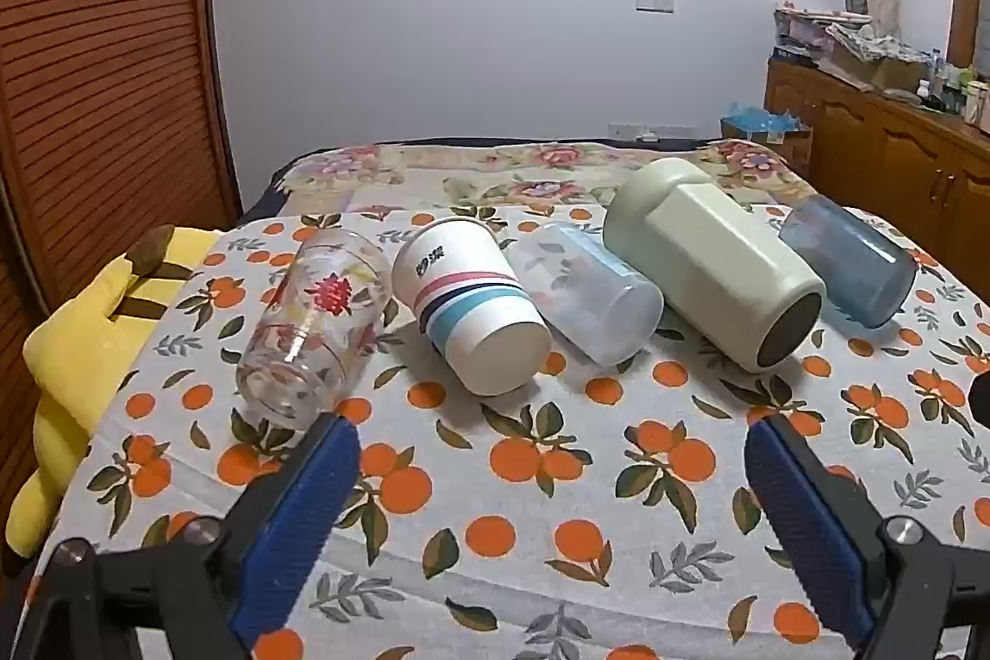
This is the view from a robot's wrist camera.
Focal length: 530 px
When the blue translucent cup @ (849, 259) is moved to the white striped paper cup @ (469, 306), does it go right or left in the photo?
left
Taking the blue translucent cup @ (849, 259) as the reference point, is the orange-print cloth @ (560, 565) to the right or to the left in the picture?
left
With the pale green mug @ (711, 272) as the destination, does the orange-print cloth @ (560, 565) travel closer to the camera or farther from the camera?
farther
